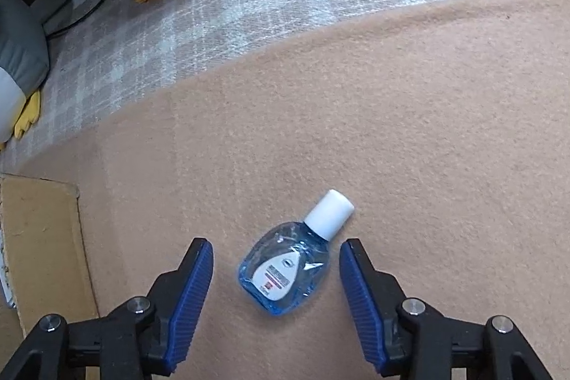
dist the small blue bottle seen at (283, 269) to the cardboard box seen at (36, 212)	15.5cm
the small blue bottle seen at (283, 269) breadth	2.7cm
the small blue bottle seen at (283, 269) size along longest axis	5.4cm
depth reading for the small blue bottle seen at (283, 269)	11.6cm
